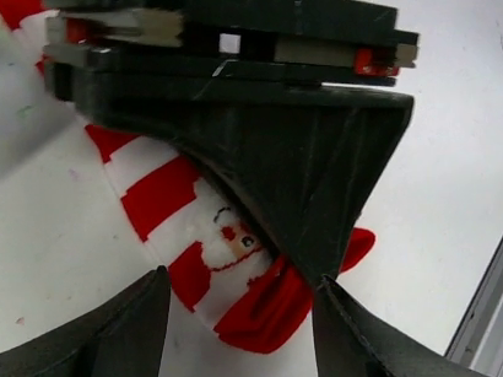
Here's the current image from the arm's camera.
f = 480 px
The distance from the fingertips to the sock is 4.4 centimetres.
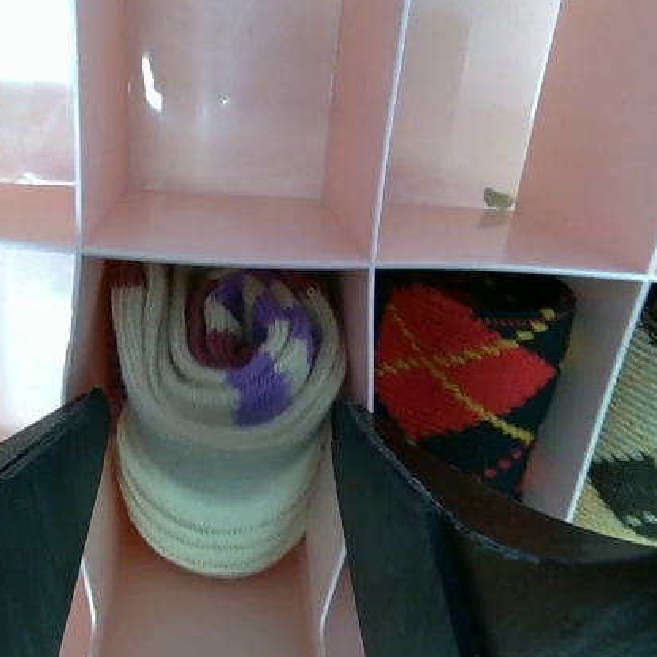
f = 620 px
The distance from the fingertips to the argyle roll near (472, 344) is 6.1 centimetres.
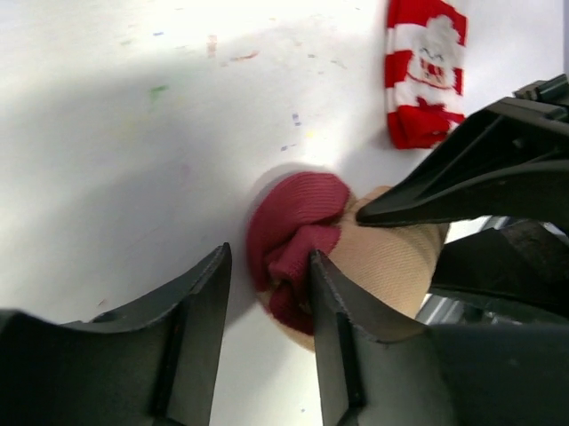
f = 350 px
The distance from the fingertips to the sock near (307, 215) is 2.8 centimetres.
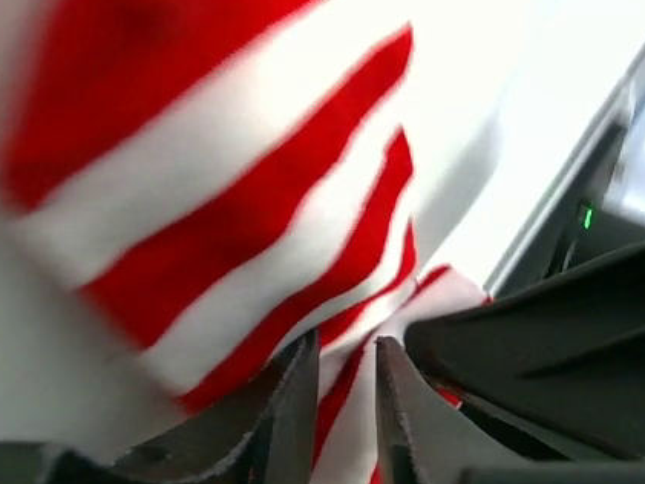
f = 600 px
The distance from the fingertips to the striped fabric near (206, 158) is 7.1 centimetres.
